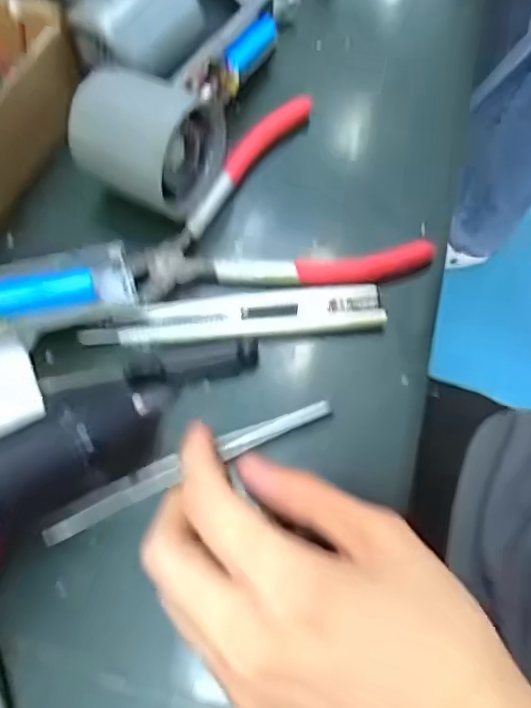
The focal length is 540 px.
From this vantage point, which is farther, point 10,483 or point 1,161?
point 1,161

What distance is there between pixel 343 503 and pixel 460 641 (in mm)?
56

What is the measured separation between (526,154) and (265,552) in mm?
942

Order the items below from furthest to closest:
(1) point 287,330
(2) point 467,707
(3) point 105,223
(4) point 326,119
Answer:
(4) point 326,119 > (3) point 105,223 > (1) point 287,330 > (2) point 467,707

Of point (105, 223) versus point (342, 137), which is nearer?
point (105, 223)

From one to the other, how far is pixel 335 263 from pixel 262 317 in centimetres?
4.4

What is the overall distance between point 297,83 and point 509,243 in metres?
0.526

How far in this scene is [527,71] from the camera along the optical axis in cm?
74.4

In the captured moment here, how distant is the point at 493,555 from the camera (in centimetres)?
34.2

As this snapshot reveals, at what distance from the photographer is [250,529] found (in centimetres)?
16.8

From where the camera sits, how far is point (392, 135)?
928 millimetres

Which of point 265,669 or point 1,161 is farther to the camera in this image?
point 1,161

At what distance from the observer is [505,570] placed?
0.334m

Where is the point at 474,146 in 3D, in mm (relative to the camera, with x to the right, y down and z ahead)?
(351, -348, 898)

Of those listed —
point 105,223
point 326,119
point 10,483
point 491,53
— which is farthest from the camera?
point 326,119

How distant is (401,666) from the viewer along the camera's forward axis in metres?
0.155

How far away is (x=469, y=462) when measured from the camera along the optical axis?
38.0cm

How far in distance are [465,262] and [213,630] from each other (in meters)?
1.043

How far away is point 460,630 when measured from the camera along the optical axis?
0.171m

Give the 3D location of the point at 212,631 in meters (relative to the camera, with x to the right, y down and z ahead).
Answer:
(-0.016, 0.085, 0.165)

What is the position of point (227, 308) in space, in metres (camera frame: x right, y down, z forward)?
(-0.018, -0.022, 0.254)

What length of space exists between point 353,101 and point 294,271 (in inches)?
28.32

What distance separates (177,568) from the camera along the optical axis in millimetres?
176
